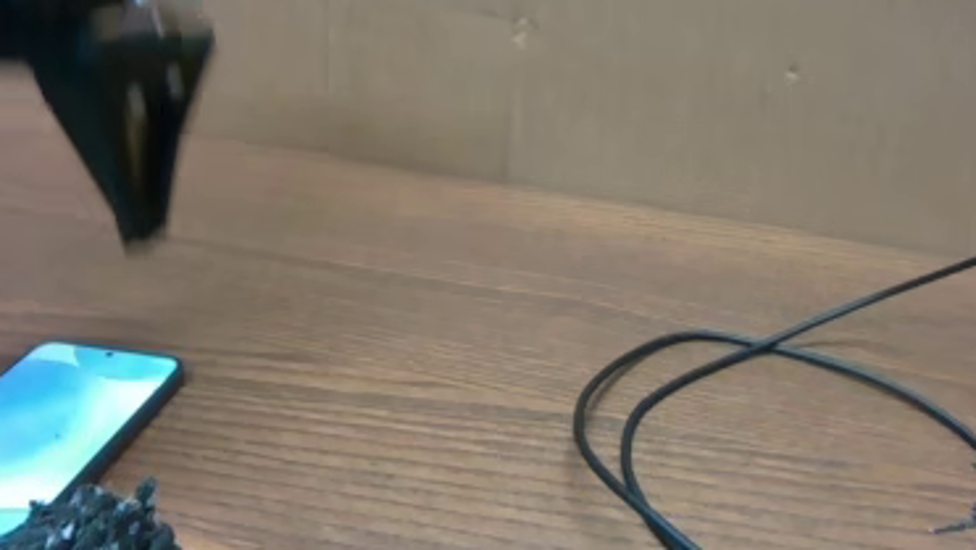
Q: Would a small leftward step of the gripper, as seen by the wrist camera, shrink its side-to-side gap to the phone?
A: yes
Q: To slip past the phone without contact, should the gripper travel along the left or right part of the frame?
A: right
